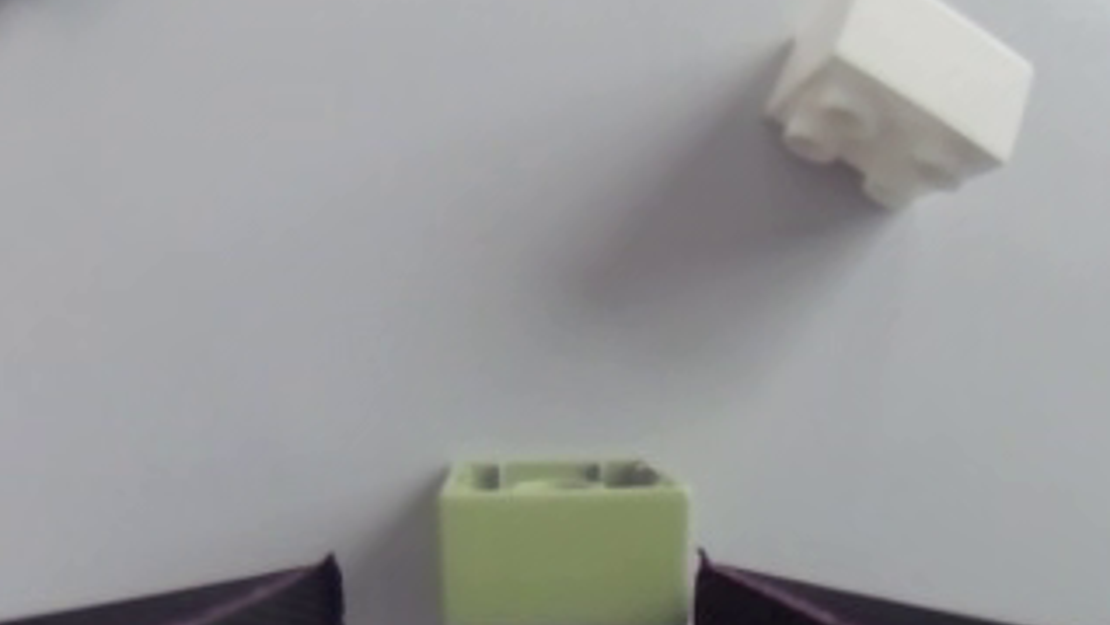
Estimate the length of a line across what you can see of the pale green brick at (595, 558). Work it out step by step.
Physical size ≈ 3.2 cm
Opposite edges: (438, 558), (696, 558)
Size in the image = 696 - 438 = 258 px
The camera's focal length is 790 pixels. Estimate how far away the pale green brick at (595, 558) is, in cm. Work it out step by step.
Distance = focal length × physical size / size in the image = 790 × 3.2 / 258 = 9.8 cm
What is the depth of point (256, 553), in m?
0.126
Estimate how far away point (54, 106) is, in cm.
12.4
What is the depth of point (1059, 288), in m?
0.128
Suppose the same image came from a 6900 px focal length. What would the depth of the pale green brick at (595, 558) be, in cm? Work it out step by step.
Distance = focal length × physical size / size in the image = 6900 × 3.2 / 258 = 85.6 cm
